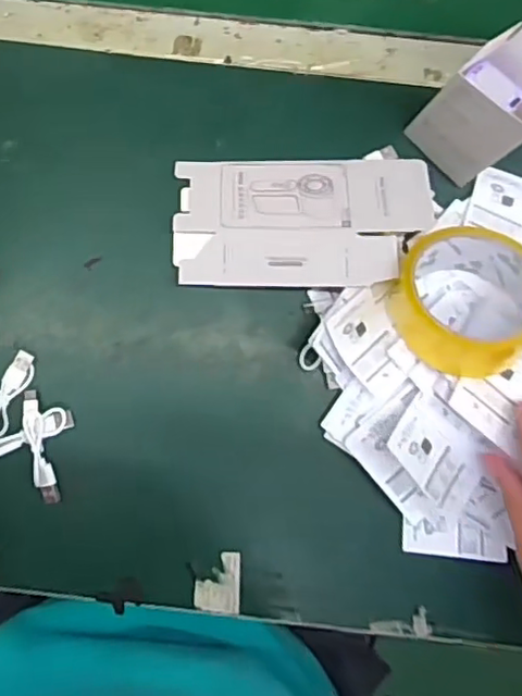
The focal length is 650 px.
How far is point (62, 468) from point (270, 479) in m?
0.146

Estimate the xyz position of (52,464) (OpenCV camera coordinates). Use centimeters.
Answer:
(-14.7, 7.9, 46.8)

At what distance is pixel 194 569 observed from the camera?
0.485m

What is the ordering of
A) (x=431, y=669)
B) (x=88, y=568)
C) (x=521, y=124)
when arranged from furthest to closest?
(x=431, y=669), (x=88, y=568), (x=521, y=124)

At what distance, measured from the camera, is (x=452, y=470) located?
49.5 centimetres

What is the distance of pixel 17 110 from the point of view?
0.470m

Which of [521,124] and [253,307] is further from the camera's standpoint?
[253,307]

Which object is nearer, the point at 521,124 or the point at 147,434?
the point at 521,124

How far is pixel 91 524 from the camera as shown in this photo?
18.71 inches

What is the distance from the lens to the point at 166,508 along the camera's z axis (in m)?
0.488

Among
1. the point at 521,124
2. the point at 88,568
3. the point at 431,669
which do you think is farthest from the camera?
the point at 431,669

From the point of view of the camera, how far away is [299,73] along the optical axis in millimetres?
512

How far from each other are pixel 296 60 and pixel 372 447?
0.988 ft

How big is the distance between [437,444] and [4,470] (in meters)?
0.297

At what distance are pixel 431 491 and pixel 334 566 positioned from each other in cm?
8.6

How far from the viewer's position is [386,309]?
501 mm

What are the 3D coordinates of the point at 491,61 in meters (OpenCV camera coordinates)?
(0.151, -0.190, 0.429)

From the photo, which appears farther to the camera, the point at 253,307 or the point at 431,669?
the point at 431,669

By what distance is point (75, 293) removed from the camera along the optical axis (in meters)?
0.473

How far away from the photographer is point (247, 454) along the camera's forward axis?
1.630 feet

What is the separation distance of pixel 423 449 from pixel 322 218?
17.0cm

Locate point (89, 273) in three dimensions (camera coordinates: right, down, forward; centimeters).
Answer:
(-13.0, -5.6, 48.0)

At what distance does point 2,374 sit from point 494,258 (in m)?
0.360
